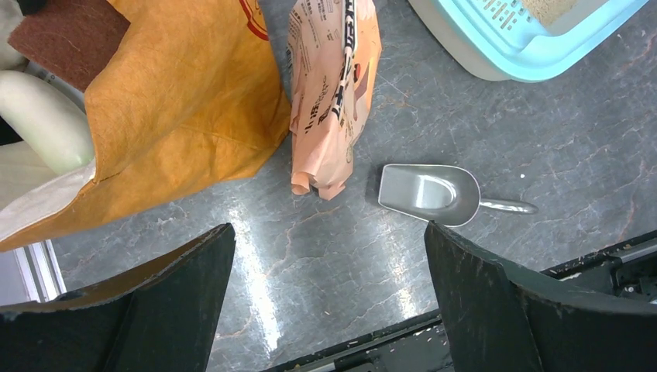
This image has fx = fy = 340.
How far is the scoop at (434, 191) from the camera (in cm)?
48.5
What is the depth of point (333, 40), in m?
0.311
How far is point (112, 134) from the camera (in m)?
0.181
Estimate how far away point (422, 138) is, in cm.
48.1
